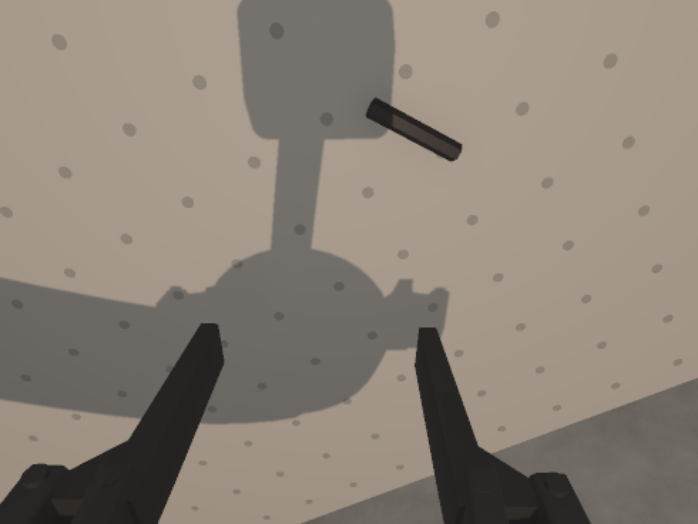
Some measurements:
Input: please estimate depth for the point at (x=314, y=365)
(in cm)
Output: It's roughly 19.0cm from the lens.
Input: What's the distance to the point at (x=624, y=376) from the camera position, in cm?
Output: It's roughly 19.8cm from the lens.
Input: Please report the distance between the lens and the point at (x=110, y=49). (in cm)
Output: Its depth is about 12.8cm.
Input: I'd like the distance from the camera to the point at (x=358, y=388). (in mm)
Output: 198mm.
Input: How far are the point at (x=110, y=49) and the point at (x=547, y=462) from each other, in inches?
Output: The distance is about 24.1in.
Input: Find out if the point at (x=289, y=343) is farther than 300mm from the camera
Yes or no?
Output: No.
